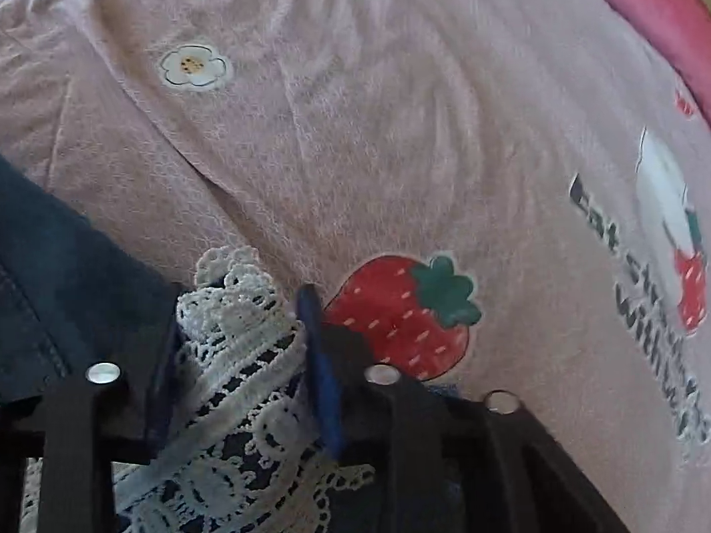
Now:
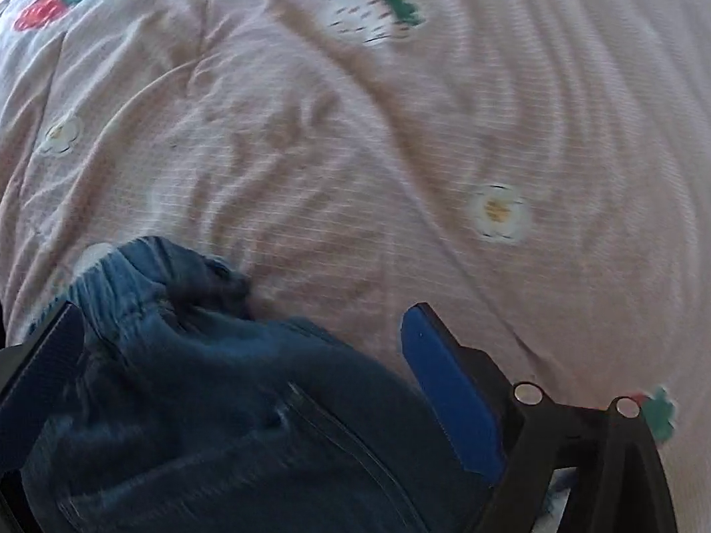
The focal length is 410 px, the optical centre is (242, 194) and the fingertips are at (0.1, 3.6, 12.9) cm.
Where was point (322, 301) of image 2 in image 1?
[0, 137]
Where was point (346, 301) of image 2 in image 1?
[19, 136]
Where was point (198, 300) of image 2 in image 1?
out of view
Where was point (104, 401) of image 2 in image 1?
out of view
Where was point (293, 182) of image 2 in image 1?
[1, 50]
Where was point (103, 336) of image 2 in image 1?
out of view
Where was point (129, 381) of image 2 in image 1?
out of view
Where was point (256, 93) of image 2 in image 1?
out of view
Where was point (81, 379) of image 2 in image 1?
out of view
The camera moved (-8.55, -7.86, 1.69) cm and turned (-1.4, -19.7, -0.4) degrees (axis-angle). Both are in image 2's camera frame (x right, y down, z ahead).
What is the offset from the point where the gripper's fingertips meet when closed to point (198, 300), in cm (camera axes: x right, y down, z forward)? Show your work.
In image 1: out of view, so can't triangulate
Depth by eye ~ 13.8 cm
Right of the camera = (x - centre x) * depth / focal length = (198 - 242) * 13.8 / 410 = -1.5 cm
Down from the camera = (y - centre y) * depth / focal length = (300 - 194) * 13.8 / 410 = 3.6 cm
Offset = (right, down, depth) - fingertips = (-1.5, 3.6, 13.8) - (0.1, 3.6, 12.9) = (-1.6, 0.0, 0.9) cm
If I closed now, would that point be between the fingertips? maybe
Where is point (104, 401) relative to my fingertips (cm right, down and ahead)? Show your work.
In image 1: out of view, so can't triangulate
Depth by eye ~ 12.6 cm
Right of the camera ~ -4.9 cm
Down from the camera ~ 7.3 cm
Offset = (right, down, depth) - fingertips = (-4.9, 7.3, 12.6) - (0.1, 3.6, 12.9) = (-5.0, 3.7, -0.3) cm
If I closed now, would that point be between the fingertips? no
